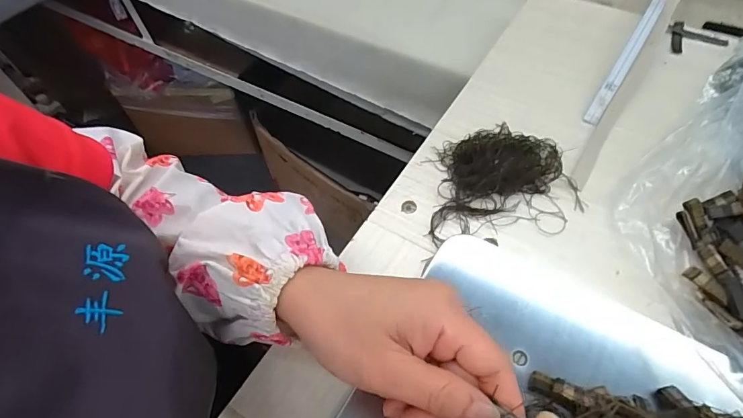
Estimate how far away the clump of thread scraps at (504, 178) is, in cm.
33.0
